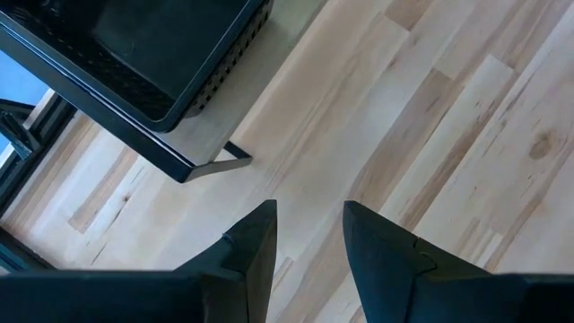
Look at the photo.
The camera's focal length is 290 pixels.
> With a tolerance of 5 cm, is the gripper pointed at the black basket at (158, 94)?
No.
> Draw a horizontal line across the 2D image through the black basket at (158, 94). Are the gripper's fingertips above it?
No.
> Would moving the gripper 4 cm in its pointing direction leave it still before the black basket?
Yes.
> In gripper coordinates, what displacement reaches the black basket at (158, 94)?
8.9 cm left; 3.5 cm up; 8.0 cm forward.
